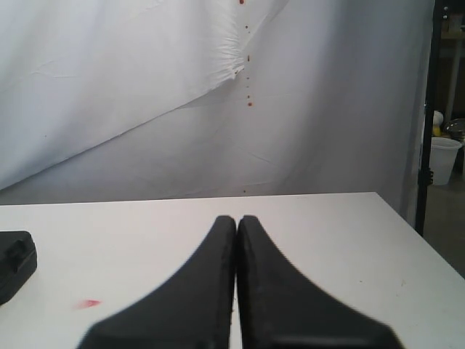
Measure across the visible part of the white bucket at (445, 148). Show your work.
Physical size ≈ 31.7 cm
Opposite edges: (442, 185), (447, 139)
Apparent size = √((447 − 442)² + (185 − 139)²) = 46 px
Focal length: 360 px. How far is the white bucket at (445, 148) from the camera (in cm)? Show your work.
Depth = focal length × physical size / apparent size = 360 × 31.7 / 46 = 248.1 cm
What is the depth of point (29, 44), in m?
0.855
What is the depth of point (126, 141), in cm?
94.8
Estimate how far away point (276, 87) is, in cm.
93.3
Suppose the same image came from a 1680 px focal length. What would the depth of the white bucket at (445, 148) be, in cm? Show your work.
Depth = focal length × physical size / apparent size = 1680 × 31.7 / 46 = 1157.7 cm
